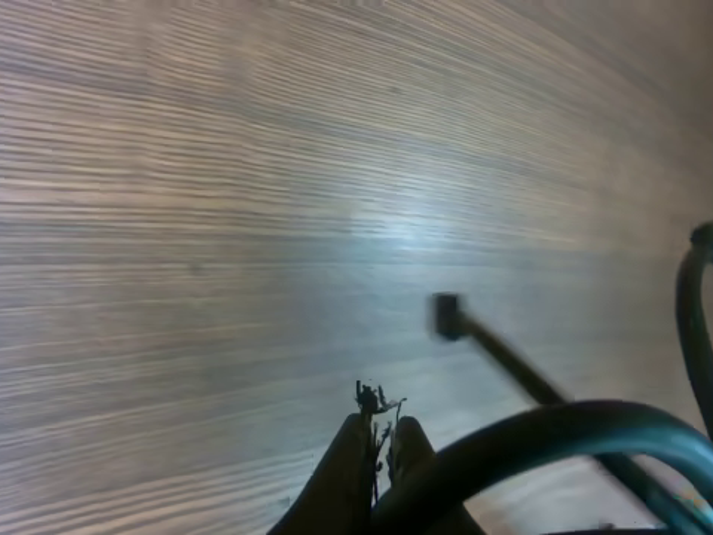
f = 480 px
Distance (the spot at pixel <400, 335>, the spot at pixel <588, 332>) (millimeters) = 241
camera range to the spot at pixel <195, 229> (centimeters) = 21.8
